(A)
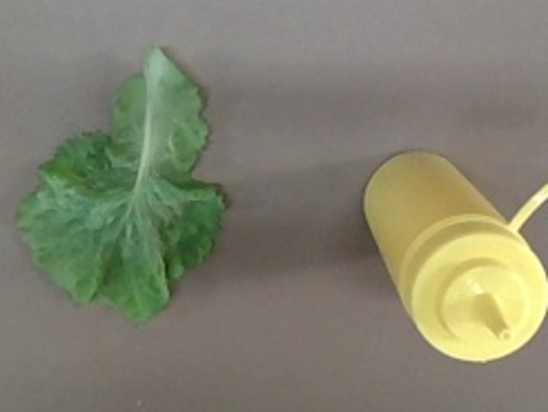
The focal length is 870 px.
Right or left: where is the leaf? left
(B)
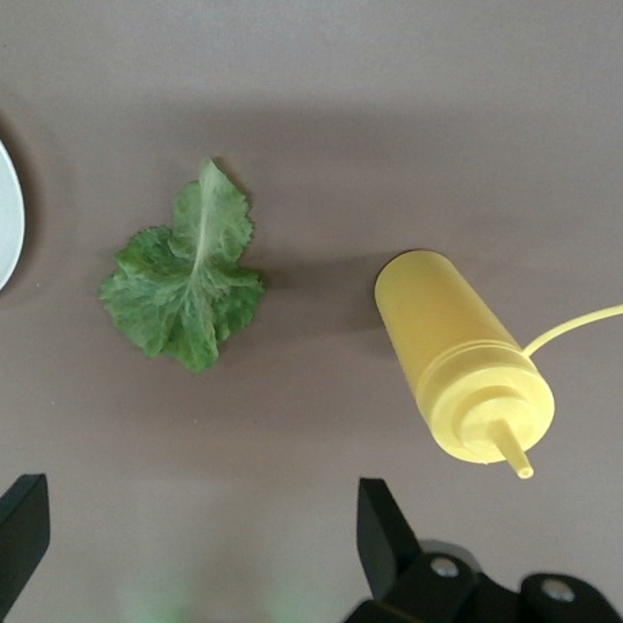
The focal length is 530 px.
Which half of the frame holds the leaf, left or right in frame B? left
